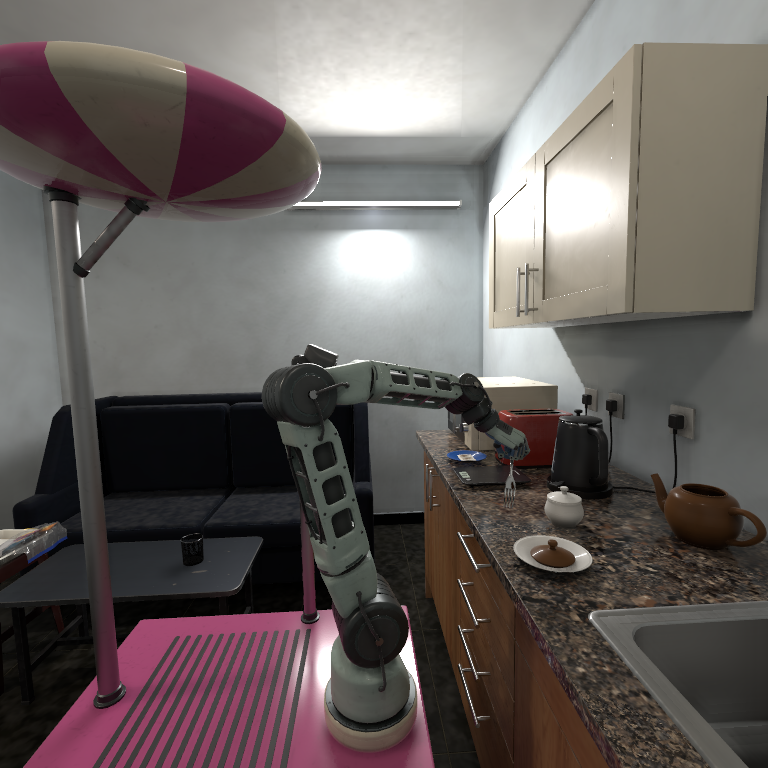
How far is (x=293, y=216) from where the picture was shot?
113.58 inches

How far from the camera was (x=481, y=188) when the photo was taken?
115.52 inches

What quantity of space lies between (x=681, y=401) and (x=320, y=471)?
1.040m

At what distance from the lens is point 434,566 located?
6.262 feet

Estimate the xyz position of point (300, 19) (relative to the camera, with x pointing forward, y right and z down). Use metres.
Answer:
(1.582, -0.319, -1.391)

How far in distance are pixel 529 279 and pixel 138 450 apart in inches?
99.69

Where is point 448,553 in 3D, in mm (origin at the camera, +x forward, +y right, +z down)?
(1571, 244, 642)

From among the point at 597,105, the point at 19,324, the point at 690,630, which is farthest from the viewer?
the point at 19,324

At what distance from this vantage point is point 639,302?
36.29 inches

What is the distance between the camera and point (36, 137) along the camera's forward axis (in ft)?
1.954

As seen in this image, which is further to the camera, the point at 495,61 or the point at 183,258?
the point at 183,258

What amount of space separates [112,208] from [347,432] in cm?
199.9

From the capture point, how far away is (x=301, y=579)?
7.470 ft

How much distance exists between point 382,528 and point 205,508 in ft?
4.159

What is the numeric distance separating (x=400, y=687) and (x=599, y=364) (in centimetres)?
127.2

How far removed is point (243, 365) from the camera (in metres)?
2.965

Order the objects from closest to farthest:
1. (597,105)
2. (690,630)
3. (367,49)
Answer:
1. (690,630)
2. (597,105)
3. (367,49)

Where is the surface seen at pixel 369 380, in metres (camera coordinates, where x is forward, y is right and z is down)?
(0.803, -0.028, -0.007)

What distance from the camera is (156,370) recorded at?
293.6 cm

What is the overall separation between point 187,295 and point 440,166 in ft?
6.519

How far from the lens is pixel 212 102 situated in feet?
1.883

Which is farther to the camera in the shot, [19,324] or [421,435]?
[19,324]
